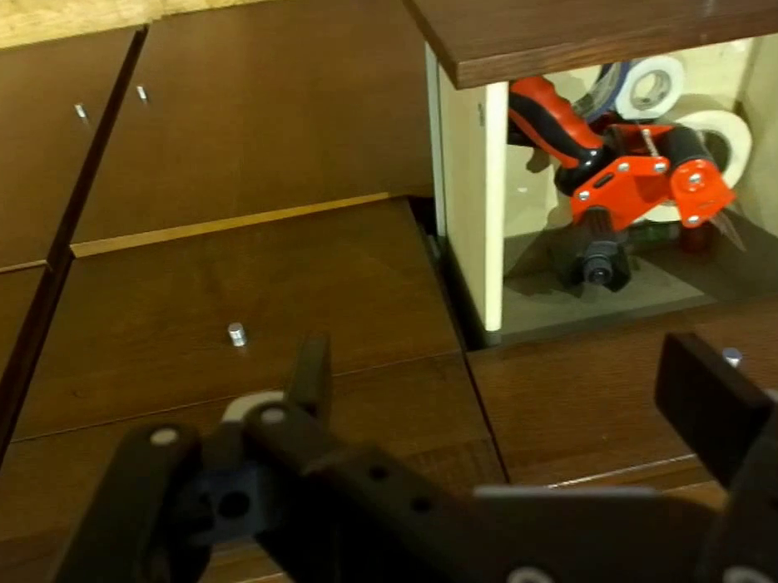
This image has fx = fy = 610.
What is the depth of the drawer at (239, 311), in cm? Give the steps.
Physical size ≈ 34.3 cm
Endpoints: (43, 350), (433, 273)
Size in pixels = √((433 − 43)² + (350 − 273)²) = 398 px
Distance = focal length × physical size / size in pixels = 610 × 34.3 / 398 = 52.6 cm
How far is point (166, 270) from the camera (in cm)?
59.1
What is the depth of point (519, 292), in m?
0.561
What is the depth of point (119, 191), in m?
0.696
